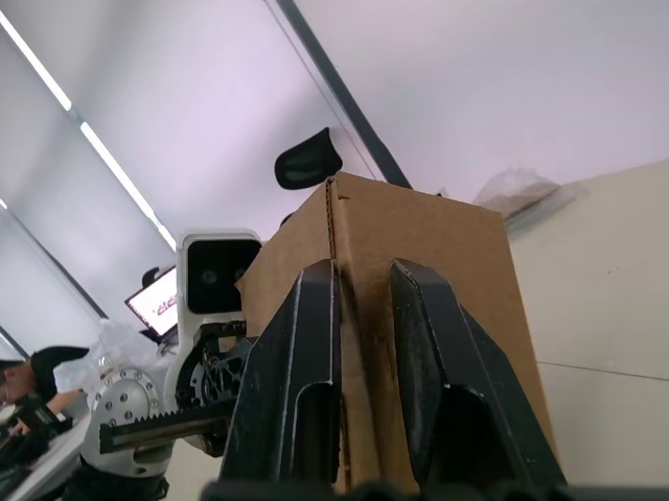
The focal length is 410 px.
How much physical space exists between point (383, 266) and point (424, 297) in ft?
0.099

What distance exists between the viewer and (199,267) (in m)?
0.227

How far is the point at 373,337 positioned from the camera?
0.312 feet

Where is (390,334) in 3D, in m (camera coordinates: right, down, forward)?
(0.014, 0.020, 0.098)

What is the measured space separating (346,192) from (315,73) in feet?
3.767

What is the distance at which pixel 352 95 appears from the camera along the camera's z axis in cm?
115.3

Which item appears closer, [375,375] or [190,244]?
[375,375]

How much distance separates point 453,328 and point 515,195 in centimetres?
68.8

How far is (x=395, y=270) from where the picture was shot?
93mm

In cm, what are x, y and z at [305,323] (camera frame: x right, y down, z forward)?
(-0.5, 1.2, 6.9)

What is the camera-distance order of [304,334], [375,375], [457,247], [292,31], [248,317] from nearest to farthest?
[304,334] → [375,375] → [457,247] → [248,317] → [292,31]

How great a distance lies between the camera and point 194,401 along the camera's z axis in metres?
0.200

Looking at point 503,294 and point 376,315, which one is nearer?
point 376,315

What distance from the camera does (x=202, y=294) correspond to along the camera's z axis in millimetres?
228

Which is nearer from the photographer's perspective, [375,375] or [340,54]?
[375,375]

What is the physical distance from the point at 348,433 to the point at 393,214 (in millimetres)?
57

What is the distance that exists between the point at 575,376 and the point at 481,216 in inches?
11.33

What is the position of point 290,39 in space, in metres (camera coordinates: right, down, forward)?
(-0.119, -0.583, 1.121)

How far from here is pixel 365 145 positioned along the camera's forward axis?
1.221 m

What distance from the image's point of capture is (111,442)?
0.159m

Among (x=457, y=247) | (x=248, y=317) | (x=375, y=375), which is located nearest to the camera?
(x=375, y=375)

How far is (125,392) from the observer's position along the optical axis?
265mm

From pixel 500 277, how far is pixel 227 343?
5.47 inches
